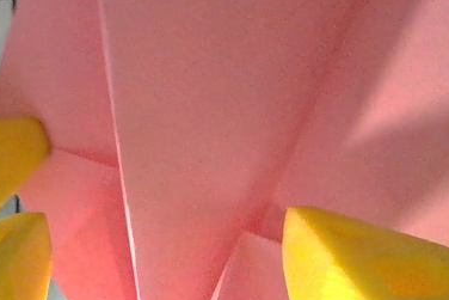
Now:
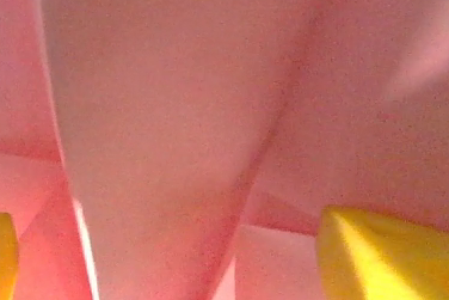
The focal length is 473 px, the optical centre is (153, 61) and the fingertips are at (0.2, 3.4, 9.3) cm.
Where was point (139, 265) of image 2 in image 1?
[168, 256]
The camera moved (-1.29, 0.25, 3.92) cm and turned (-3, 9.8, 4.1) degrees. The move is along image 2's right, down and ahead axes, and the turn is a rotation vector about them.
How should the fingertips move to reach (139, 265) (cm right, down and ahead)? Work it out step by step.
Same point in image 1: (168, 256)
Lens distortion: small
Without the rotation = (168, 256) rotated by (3, -9.8, -4.1) degrees = (100, 230)
Parallax in x = 100 - 139 = -39 px
Pixels from centre = 100 - 153 = -53 px
Depth = (focal length × move right - pixels from centre × move ahead) / parallax = (473 × (-1.29) - (-53) × 3.92) / (-39) = (-610.17 - (-207.76)) / (-39) = -402.41 / (-39) = 10.3 cm
Right of the camera = (x - centre x) × depth / focal length = (139 - 153) × 10.3 / 473 = -0.3 cm
Down from the camera = (y - centre y) × depth / focal length = (265 - 61) × 10.3 / 473 = 4.4 cm
Offset = (right, down, depth) - fingertips = (-0.3, 4.4, 10.3) - (0.2, 3.4, 9.3) = (-0.5, 1.0, 1.0) cm
Between the fingers? maybe
